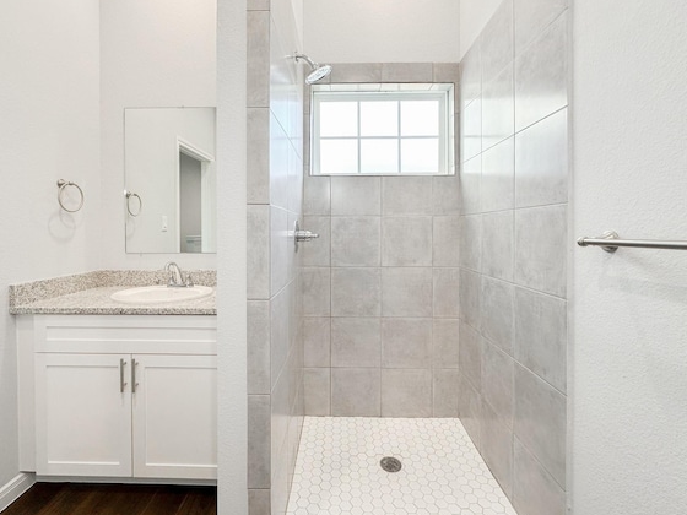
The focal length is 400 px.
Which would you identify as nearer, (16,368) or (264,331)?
(264,331)

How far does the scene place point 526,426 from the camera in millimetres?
1509

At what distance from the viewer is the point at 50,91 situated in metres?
2.01

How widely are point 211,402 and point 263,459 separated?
61cm

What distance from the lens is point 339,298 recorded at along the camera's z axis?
95.3 inches

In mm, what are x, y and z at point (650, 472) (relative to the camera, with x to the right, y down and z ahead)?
(711, 499, 942)

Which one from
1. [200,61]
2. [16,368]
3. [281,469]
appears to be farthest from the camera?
[200,61]

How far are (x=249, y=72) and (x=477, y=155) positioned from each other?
132 centimetres

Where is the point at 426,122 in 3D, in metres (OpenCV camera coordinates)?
(0.53, -0.87, 2.58)

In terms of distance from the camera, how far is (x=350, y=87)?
248cm

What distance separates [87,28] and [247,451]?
2.48m

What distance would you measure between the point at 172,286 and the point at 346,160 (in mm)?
1320

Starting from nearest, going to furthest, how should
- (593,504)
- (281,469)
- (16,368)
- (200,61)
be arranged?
1. (593,504)
2. (281,469)
3. (16,368)
4. (200,61)

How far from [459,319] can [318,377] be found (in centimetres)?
92

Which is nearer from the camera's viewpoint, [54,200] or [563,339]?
[563,339]

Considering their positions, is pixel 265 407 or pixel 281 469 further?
pixel 281 469

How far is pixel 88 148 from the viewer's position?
229 centimetres

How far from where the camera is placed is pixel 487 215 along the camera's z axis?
195cm

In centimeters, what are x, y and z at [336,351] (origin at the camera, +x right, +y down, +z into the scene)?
(-4, 57, 243)

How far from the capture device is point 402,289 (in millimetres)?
2424

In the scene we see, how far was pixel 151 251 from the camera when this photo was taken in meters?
2.38

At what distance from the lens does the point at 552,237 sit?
1.33m

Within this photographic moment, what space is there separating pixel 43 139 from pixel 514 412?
8.32ft
